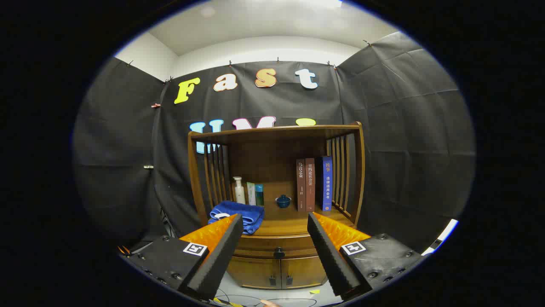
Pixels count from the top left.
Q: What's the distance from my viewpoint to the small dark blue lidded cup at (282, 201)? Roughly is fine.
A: 0.62m.
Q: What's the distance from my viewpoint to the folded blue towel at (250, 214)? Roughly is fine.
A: 0.46m.
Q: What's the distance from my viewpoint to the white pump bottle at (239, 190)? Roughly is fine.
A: 0.63m.
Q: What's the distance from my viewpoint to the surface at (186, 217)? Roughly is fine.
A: 1.06m.
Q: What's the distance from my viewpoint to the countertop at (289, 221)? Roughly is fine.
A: 0.49m.
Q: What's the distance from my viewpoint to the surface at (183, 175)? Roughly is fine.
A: 1.06m.
